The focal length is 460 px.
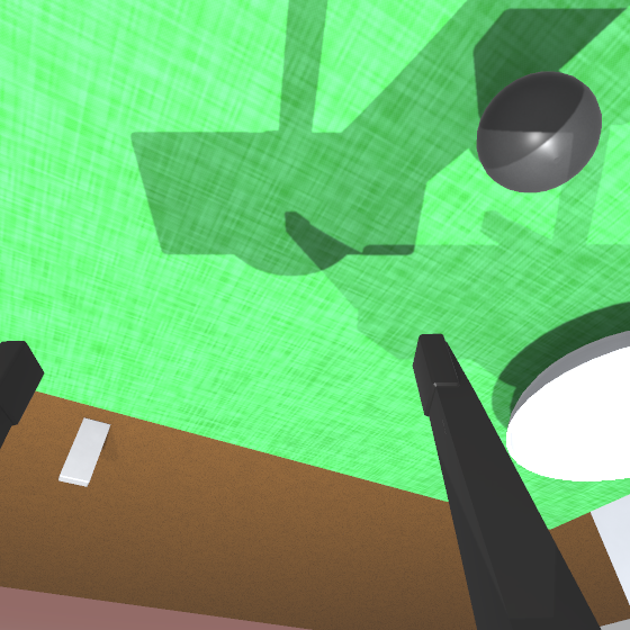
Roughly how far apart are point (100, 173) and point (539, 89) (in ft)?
0.678

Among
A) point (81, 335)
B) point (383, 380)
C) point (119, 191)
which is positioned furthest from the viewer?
point (383, 380)

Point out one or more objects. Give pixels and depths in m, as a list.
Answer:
- ball (539, 132): 0.178 m
- bowl (577, 415): 0.382 m

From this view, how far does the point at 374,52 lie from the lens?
20.0 centimetres

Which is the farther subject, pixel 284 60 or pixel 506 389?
pixel 506 389

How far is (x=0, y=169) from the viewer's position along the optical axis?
0.238 metres

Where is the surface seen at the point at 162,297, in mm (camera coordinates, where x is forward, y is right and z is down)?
(299, -98, -11)

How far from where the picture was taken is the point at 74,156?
23.3 centimetres

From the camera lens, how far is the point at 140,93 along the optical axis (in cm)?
21.2

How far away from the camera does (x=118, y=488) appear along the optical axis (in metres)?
2.351

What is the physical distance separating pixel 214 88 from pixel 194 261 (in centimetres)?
10.2

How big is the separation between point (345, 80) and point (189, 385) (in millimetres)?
249

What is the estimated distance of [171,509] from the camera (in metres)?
2.515

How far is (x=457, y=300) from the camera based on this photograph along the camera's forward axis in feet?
0.983

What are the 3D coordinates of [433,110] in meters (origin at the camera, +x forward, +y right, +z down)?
(0.217, 0.055, -0.095)

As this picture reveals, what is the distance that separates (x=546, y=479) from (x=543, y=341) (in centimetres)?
21.8

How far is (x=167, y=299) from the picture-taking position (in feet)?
0.985
